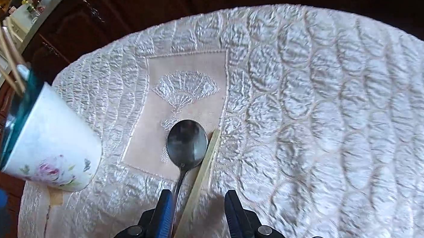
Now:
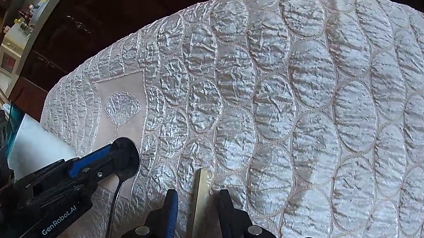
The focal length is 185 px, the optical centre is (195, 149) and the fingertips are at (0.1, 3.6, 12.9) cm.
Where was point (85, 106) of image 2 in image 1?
[122, 84]
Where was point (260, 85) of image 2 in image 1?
[344, 85]
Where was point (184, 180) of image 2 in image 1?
[286, 163]
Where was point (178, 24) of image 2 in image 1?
[273, 16]
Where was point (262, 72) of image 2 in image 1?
[346, 76]
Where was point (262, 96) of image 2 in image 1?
[346, 94]
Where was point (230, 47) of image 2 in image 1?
[322, 49]
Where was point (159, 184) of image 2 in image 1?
[257, 168]
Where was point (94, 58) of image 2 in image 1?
[145, 32]
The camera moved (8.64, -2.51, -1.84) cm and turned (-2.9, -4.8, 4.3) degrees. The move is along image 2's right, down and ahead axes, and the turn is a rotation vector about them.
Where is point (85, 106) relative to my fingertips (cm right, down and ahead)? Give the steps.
In image 1: (122, 84)
Lens distortion: too large to triangulate
Estimated depth ~ 25.0 cm
Right of the camera ~ -17.3 cm
Down from the camera ~ -6.8 cm
From the fingertips = (right, down, depth) - fingertips = (-17.3, -6.8, 25.0) - (0.1, 3.6, 12.9) = (-17.4, -10.4, 12.1) cm
Would the fingertips close on that exact spot? no
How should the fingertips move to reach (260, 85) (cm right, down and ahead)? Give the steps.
In image 1: (344, 85)
Lens distortion: too large to triangulate
Estimated depth ~ 11.5 cm
Right of the camera ~ 4.4 cm
Down from the camera ~ -4.4 cm
From the fingertips = (right, down, depth) - fingertips = (4.4, -4.4, 11.5) - (0.1, 3.6, 12.9) = (4.3, -8.0, -1.4) cm
Would the fingertips close on that exact spot? no
